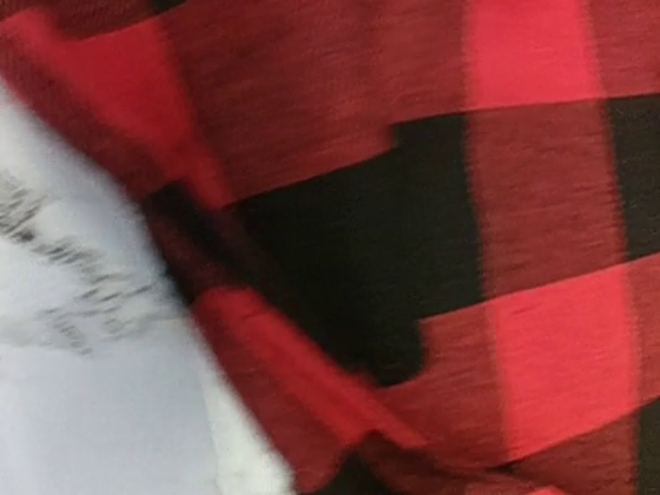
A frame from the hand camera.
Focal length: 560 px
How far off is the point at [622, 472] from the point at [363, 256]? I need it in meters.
0.097 m
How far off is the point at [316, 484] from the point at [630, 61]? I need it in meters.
0.124 m
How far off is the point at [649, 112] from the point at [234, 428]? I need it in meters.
0.123 m
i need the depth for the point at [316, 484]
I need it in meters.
0.111 m
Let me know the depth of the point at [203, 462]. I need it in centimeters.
10.6 cm
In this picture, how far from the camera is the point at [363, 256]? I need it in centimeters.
10.9 cm
